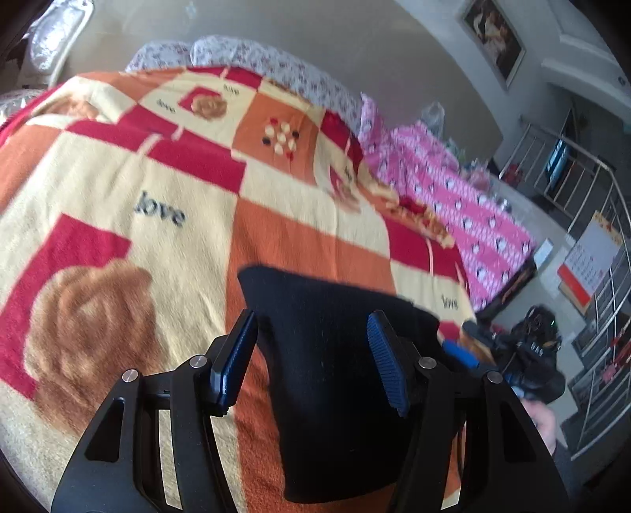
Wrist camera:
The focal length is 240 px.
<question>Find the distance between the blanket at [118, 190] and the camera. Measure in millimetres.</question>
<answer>~174 mm.</answer>
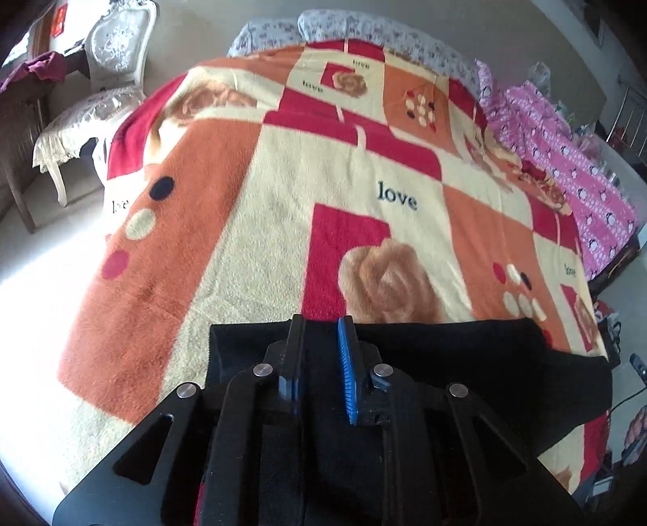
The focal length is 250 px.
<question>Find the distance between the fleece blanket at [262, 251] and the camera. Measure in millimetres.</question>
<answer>~212 mm.</answer>
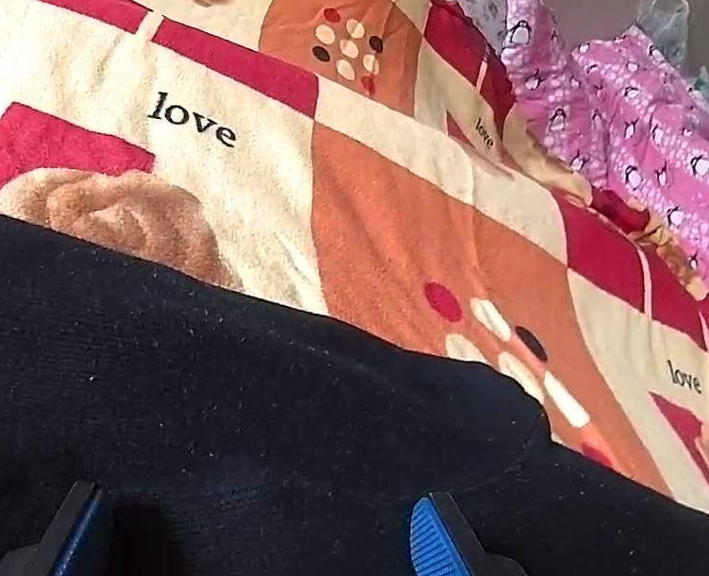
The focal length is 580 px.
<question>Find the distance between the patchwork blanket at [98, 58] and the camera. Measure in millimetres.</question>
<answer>~315 mm.</answer>
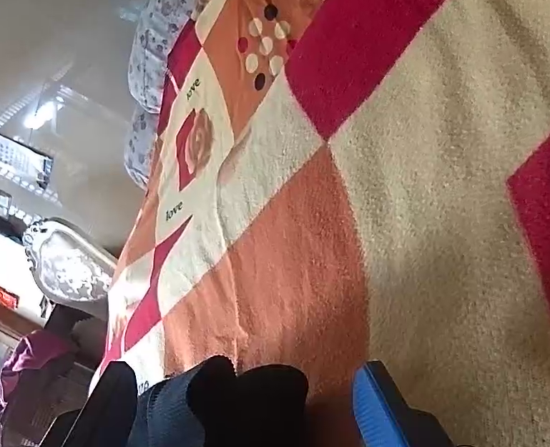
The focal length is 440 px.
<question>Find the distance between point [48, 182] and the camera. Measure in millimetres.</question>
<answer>~1751 mm.</answer>
